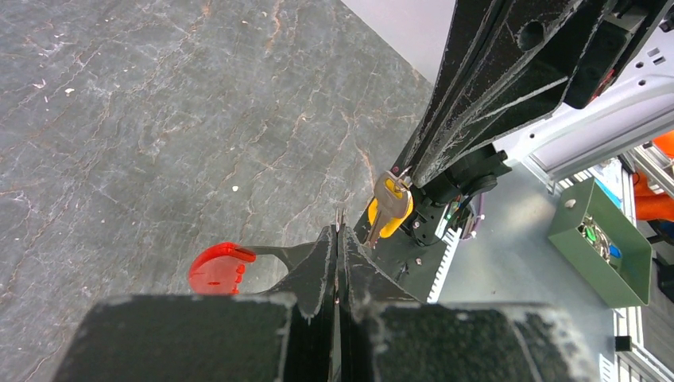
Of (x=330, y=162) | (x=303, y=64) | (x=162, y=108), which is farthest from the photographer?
(x=303, y=64)

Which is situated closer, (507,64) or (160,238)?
(507,64)

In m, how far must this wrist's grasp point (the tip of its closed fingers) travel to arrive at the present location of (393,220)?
0.05

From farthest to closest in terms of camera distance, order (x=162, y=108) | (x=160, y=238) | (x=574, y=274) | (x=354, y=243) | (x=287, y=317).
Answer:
(x=574, y=274), (x=162, y=108), (x=160, y=238), (x=354, y=243), (x=287, y=317)

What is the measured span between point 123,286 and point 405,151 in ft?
1.43

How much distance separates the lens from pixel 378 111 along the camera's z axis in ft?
1.94

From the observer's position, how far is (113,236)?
0.33 metres

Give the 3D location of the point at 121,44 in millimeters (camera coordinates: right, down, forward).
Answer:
(-273, -182, 419)

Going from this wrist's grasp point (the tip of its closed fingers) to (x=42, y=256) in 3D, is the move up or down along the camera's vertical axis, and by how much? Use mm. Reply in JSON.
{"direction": "down", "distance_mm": 39}

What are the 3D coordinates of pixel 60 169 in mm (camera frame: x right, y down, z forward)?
(-279, -22, 335)

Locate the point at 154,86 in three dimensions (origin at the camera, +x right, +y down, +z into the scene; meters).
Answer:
(-0.230, -0.129, 0.418)

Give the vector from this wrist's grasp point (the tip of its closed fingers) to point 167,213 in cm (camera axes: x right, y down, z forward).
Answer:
(-18.5, 0.5, 21.6)

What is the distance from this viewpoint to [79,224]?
324 millimetres

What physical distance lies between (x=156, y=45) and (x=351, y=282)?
0.48 metres

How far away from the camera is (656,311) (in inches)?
88.84

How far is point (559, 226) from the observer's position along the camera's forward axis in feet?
2.16

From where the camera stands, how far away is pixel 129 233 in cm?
34.1

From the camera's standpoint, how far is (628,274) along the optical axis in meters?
0.70

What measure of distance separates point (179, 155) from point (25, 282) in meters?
0.18

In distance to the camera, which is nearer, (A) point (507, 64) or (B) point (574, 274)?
(A) point (507, 64)

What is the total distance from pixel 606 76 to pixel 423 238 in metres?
0.38

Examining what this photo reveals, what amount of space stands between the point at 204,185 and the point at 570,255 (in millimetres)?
659

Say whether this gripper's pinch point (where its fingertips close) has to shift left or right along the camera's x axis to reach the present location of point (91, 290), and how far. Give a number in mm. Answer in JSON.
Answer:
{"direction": "left", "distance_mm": 226}

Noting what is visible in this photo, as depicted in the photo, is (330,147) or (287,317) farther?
(330,147)

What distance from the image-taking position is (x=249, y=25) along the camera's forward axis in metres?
0.53

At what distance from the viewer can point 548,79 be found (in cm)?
14.8

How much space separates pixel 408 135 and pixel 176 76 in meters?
0.37
